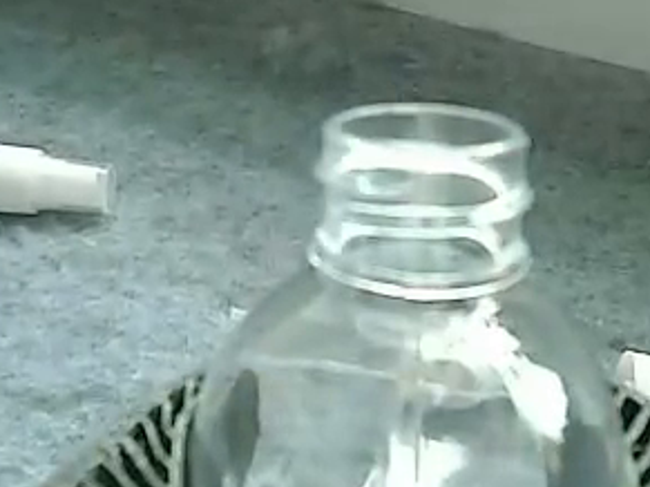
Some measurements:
the point at 90,21 or the point at 123,123 in front	the point at 123,123
the point at 564,90 observed depth	16.6 inches
nearest pick (the point at 320,90, the point at 271,396)	the point at 271,396
the point at 266,103 range from camera	16.1 inches
dist the point at 320,90 to the point at 271,396	12.8 inches
